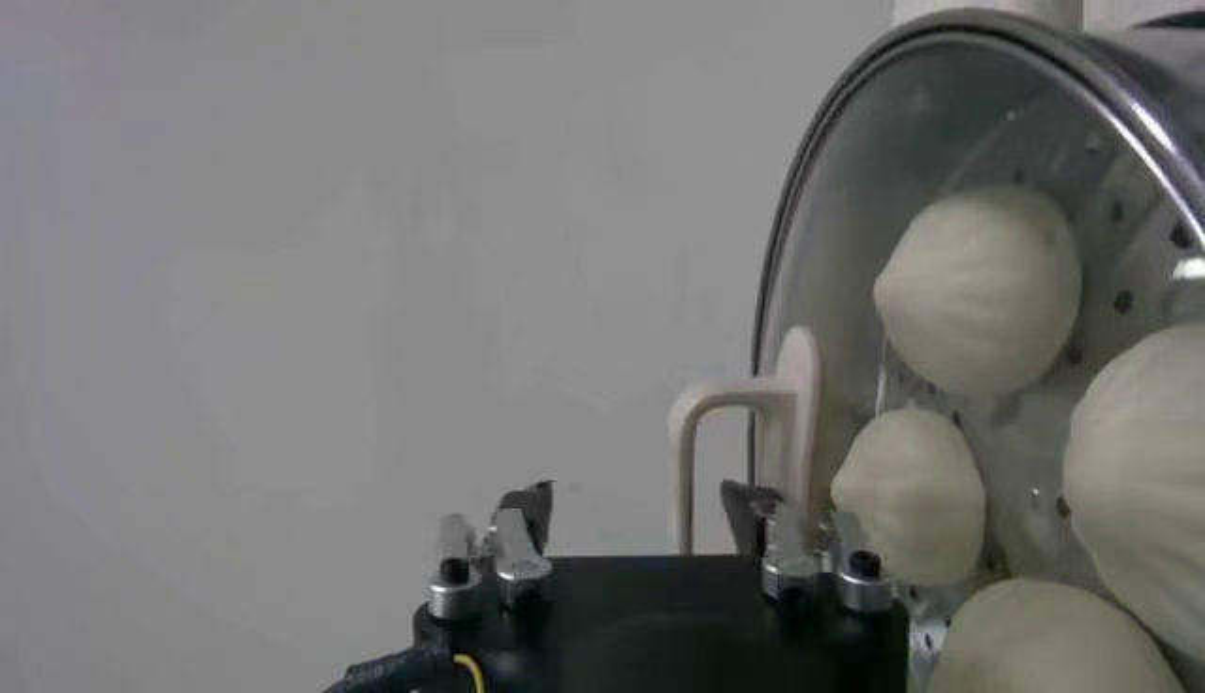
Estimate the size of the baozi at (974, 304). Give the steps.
Real span ≈ 7.5 cm
Opposite edges: (926, 382), (1042, 196)
Apparent span = √((1042 − 926)² + (382 − 196)²) = 219 px
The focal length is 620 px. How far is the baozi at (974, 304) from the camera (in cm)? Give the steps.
Depth = focal length × real span ÷ apparent span = 620 × 7.5 ÷ 219 = 21.2 cm
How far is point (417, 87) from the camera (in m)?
0.496
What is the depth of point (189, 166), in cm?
49.1
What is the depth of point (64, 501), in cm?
49.6
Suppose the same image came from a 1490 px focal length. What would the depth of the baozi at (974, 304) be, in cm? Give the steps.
Depth = focal length × real span ÷ apparent span = 1490 × 7.5 ÷ 219 = 51.0 cm
